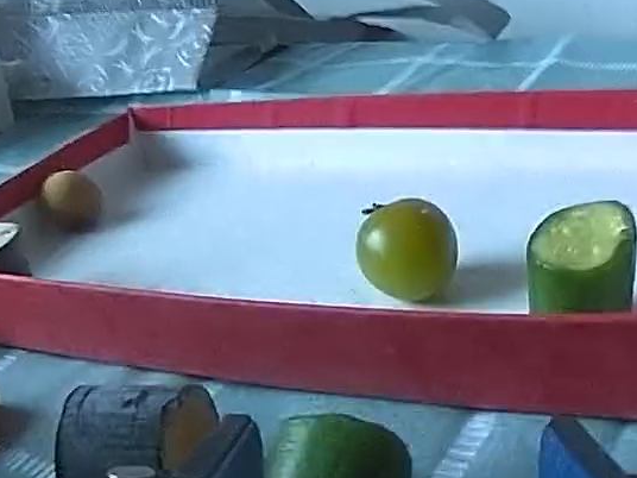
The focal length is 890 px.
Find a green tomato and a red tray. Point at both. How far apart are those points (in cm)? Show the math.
Green tomato: at (408, 241), depth ≈ 29.4 cm
Red tray: at (216, 263), depth ≈ 35.2 cm
Offset in the image plane ≈ 7.7 cm
Depth offset = 35.2 - 29.4 = 5.8 cm
Total distance = sqrt(offset in the image plane^2 + depth offset^2) = sqrt(7.7^2 + 5.8^2) = 9.6 cm
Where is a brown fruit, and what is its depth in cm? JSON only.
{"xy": [71, 199], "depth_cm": 39.4}
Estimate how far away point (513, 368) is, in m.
0.232
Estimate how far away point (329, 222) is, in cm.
37.1
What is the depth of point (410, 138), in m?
0.423
